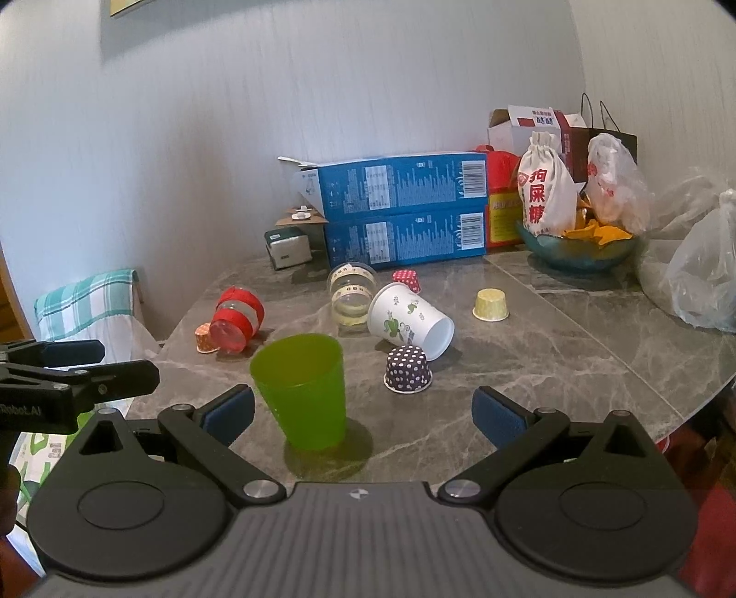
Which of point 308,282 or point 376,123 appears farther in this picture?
point 376,123

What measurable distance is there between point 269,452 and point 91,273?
0.936 m

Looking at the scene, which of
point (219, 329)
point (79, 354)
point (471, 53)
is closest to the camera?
point (79, 354)

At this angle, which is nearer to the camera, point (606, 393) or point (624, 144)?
point (606, 393)

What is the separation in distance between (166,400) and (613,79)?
4.145 ft

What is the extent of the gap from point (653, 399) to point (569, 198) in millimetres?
377

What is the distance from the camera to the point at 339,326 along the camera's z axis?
0.467 meters

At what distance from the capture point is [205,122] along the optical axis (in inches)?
27.43

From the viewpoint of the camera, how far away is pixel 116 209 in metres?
0.739

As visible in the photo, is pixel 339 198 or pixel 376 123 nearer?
pixel 339 198

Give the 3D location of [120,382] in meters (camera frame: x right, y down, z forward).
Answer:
(-0.121, 0.036, 0.135)

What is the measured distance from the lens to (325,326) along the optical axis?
1.551 feet

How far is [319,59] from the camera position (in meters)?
0.673

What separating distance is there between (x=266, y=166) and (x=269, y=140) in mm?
66

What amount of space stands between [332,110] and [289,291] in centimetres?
47.6

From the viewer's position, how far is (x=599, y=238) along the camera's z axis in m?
0.430

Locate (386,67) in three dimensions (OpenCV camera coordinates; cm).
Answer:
(5.3, -60.6, 70.2)

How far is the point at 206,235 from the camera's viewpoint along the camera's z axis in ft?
2.678

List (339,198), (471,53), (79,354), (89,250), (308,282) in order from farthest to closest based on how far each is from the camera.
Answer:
1. (89,250)
2. (471,53)
3. (308,282)
4. (339,198)
5. (79,354)

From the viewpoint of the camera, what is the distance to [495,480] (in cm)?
5.9

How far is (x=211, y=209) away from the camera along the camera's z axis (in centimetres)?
79.2

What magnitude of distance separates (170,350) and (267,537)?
505mm

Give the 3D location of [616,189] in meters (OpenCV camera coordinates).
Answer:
(0.396, -0.190, 0.409)
